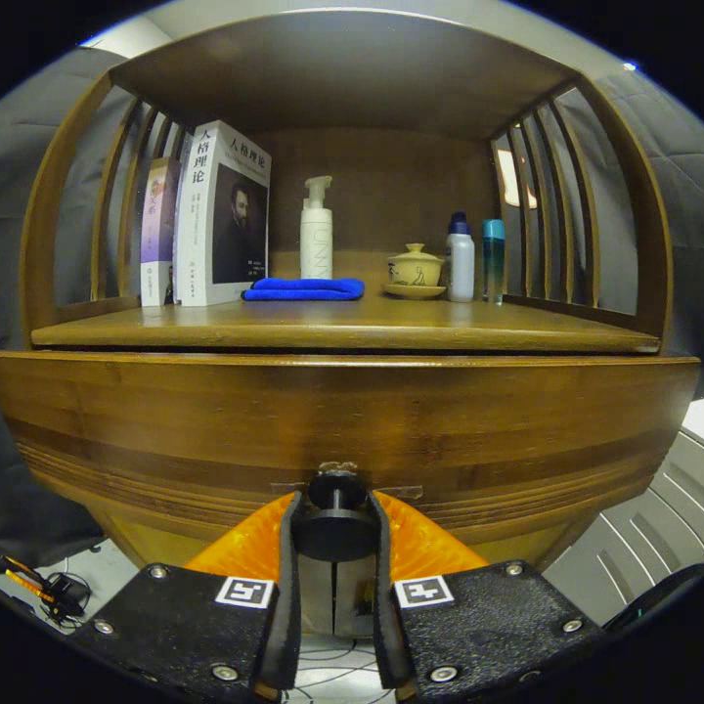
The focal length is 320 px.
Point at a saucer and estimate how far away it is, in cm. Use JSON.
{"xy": [415, 293], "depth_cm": 38.0}
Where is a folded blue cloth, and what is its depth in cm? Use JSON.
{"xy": [304, 289], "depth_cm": 35.7}
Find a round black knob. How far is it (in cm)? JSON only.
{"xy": [336, 528], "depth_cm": 11.1}
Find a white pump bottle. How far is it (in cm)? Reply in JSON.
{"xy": [317, 230], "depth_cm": 37.7}
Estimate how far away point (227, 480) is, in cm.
16.0
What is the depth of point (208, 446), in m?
0.15
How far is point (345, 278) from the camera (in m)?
0.50
